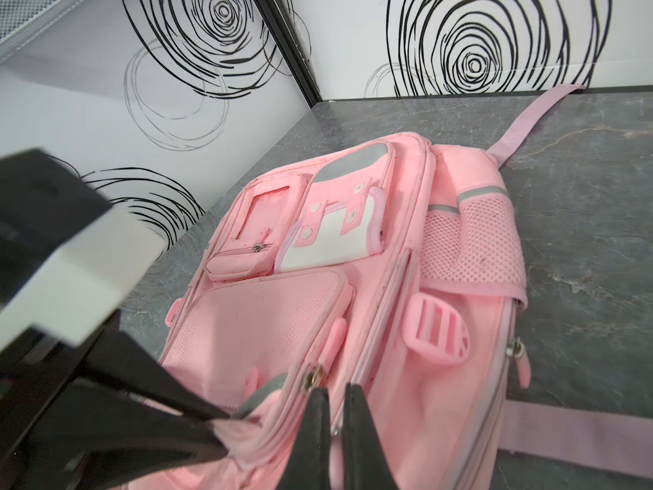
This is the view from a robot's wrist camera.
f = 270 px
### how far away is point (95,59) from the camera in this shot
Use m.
About 0.50 m.

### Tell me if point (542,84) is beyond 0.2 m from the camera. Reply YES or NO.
YES.

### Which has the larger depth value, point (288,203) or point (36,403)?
Point (288,203).

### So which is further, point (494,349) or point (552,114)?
Point (552,114).

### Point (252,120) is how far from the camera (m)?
About 0.68 m.

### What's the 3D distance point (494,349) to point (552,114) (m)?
About 0.30 m.

